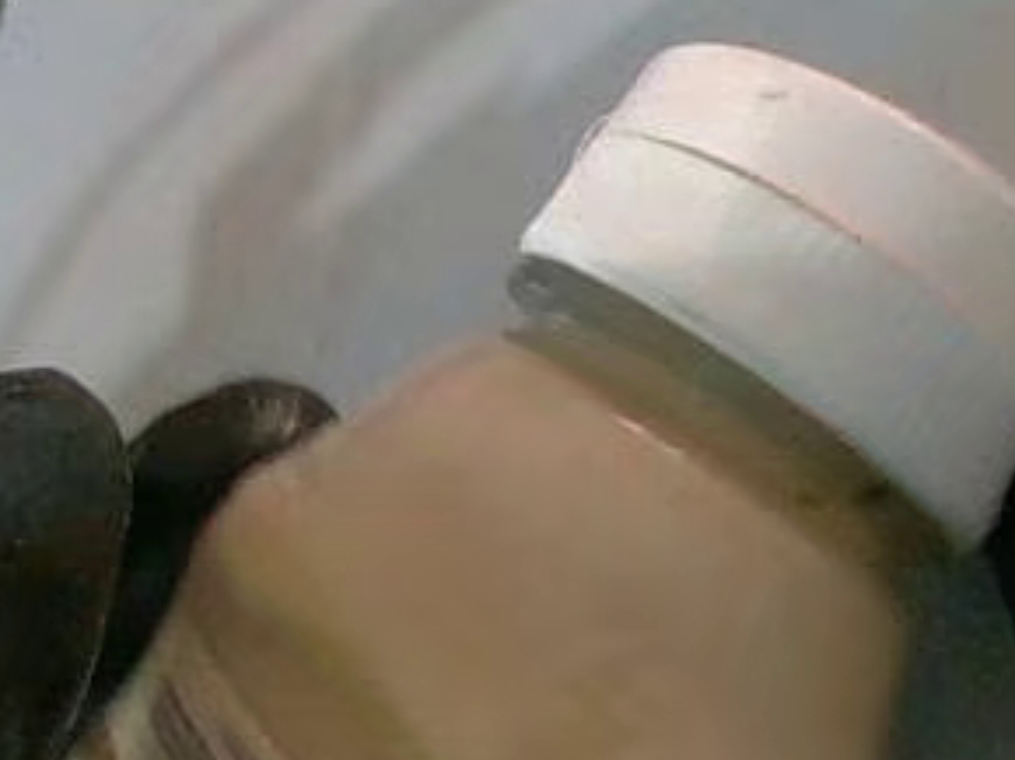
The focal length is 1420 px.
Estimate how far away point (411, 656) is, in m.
0.08
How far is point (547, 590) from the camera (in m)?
0.08
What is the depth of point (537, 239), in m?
0.10
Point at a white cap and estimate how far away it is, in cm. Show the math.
Pixel: (827, 257)
Opposite edges: (760, 381), (927, 126)
Span in pixels = √((927 - 760)² + (381 - 126)²) = 305 px
True span ≈ 1.8 cm
Distance from the camera = focal length · true span / span in pixels = 1420 · 1.8 / 305 = 8.4 cm
